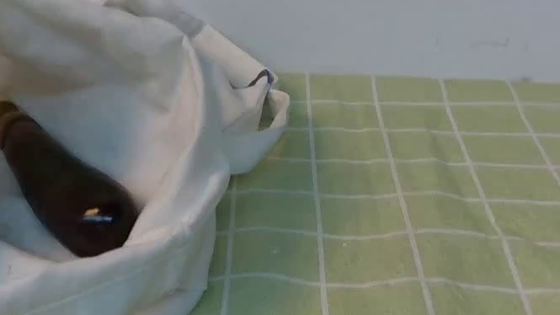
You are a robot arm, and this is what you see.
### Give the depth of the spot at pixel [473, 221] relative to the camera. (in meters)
Around 0.438 meters.

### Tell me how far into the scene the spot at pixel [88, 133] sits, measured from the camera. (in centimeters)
41.0 centimeters, roughly.

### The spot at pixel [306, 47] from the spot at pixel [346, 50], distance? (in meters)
approx 0.030 meters

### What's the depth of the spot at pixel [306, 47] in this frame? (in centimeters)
About 57.4 centimeters.

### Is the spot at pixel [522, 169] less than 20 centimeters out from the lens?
No.

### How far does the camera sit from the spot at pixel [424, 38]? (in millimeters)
Close to 571 millimeters.

